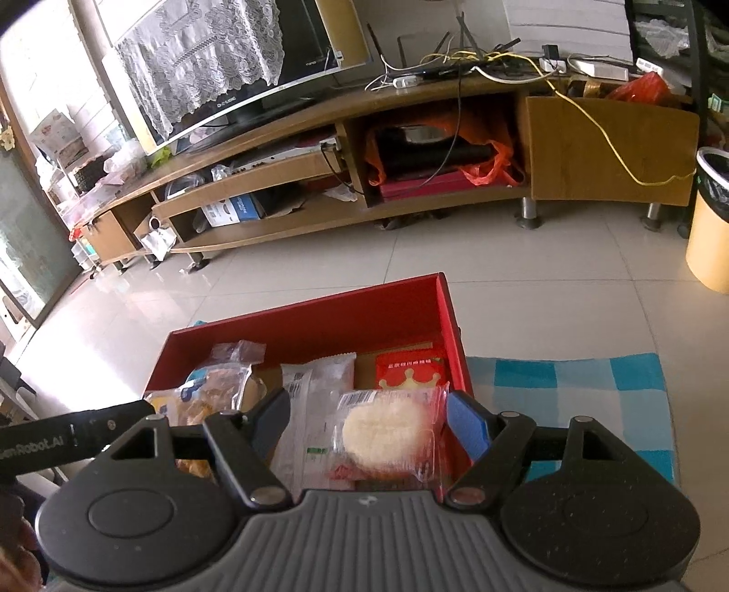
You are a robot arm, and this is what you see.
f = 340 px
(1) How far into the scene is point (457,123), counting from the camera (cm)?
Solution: 65.0cm.
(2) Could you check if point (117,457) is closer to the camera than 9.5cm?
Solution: Yes.
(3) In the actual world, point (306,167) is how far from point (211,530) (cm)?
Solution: 76.6cm.
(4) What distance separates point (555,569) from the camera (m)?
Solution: 0.034m.
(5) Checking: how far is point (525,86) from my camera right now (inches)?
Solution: 19.9in.
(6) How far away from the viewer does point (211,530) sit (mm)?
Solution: 44mm.
